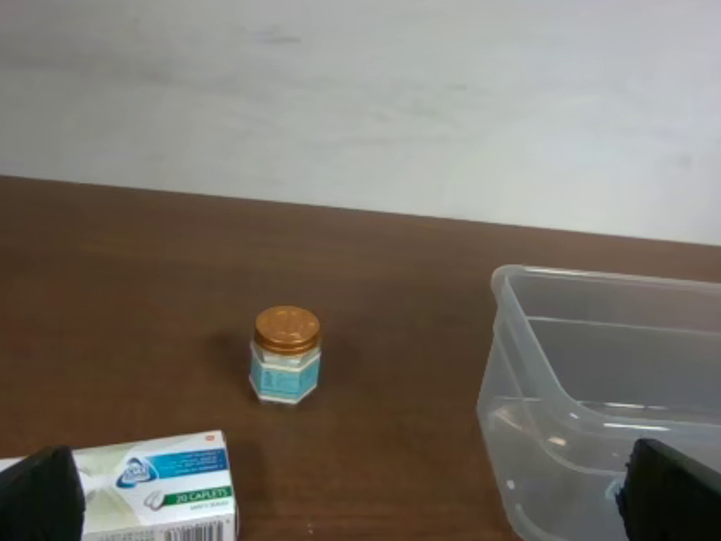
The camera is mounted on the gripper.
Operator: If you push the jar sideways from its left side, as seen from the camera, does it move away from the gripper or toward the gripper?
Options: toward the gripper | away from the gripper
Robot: toward the gripper
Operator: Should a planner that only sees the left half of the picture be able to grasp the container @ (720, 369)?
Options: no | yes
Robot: no
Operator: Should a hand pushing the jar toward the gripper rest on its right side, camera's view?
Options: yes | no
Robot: no
